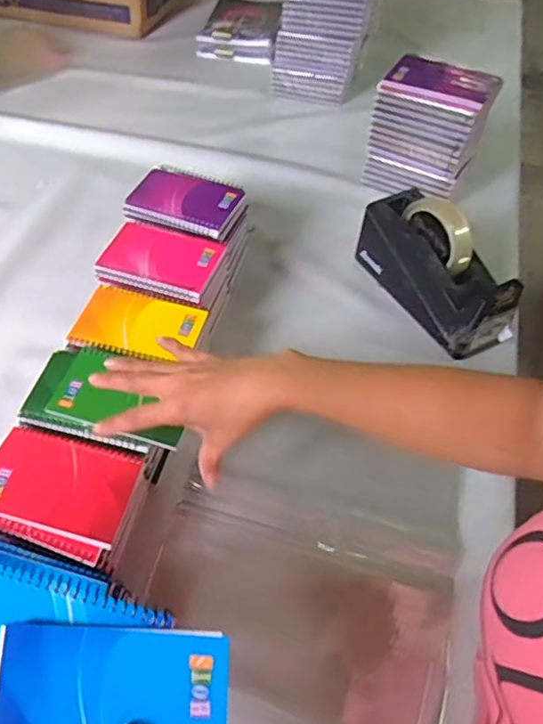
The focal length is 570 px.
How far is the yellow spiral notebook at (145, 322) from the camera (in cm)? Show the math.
Edges: (81, 312), (198, 341)
True size ~ 12.8 cm
Size in the image = sqrt((198 - 81)**2 + (341 - 312)**2) = 121 px
Distance = focal length * true size / size in the image = 570 * 12.8 / 121 = 60.3 cm
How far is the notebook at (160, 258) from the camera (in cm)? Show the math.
Edges: (105, 248), (223, 279)
True size ~ 14.1 cm
Size in the image = sqrt((223 - 105)**2 + (279 - 248)**2) = 122 px
Distance = focal length * true size / size in the image = 570 * 14.1 / 122 = 65.9 cm
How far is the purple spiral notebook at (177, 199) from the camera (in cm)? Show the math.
Edges: (134, 189), (240, 216)
True size ~ 13.6 cm
Size in the image = sqrt((240 - 134)**2 + (216 - 189)**2) = 109 px
Distance = focal length * true size / size in the image = 570 * 13.6 / 109 = 71.1 cm
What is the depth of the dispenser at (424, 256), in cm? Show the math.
Edges: (369, 203), (506, 339)
True size ~ 22.7 cm
Size in the image = sqrt((506 - 369)**2 + (339 - 203)**2) = 193 px
Distance = focal length * true size / size in the image = 570 * 22.7 / 193 = 67.0 cm
